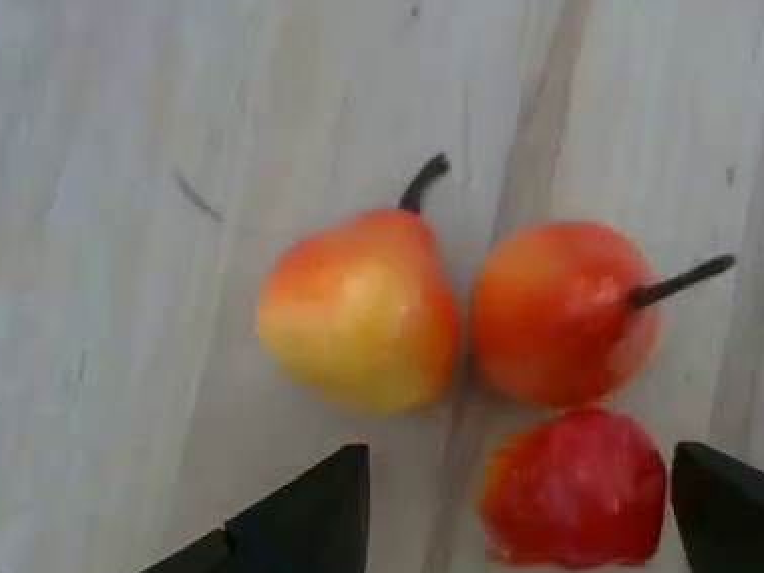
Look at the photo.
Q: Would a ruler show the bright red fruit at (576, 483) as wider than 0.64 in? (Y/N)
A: Y
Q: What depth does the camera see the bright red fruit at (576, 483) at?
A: around 9.4 cm
